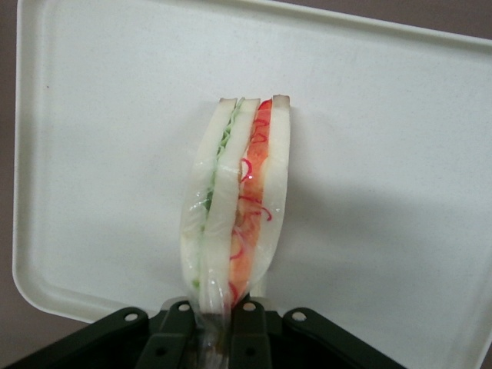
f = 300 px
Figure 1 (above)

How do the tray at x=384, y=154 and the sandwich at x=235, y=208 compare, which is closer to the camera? the sandwich
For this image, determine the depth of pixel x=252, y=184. roughly 15.1 centimetres
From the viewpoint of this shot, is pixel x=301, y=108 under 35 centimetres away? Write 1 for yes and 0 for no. 1
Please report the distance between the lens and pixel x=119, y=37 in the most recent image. roughly 21.1 centimetres
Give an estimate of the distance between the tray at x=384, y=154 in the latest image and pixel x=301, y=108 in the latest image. roughly 6.6 centimetres
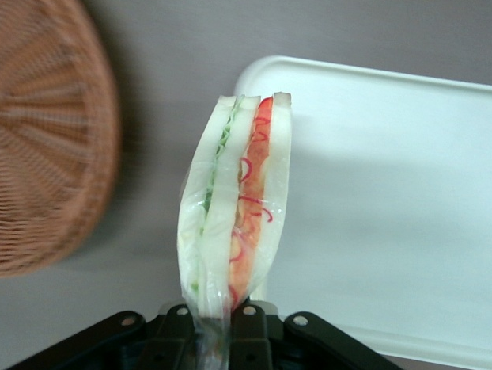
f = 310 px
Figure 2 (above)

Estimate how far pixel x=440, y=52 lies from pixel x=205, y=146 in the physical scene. roughly 20.6 centimetres
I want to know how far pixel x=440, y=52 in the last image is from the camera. roughly 23.9 centimetres
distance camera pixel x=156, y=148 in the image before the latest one roughly 22.5 centimetres
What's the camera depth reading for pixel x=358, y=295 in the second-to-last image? roughly 23.0 centimetres
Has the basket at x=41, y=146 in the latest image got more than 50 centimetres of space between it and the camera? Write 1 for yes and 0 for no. 0
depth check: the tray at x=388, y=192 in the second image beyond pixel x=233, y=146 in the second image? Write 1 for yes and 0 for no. 1
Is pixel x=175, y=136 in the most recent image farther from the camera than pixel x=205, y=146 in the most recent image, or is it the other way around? pixel x=175, y=136 in the most recent image
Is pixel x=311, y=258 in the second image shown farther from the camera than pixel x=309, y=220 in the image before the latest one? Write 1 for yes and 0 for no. 1
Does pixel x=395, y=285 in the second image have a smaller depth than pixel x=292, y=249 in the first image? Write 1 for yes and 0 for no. 0
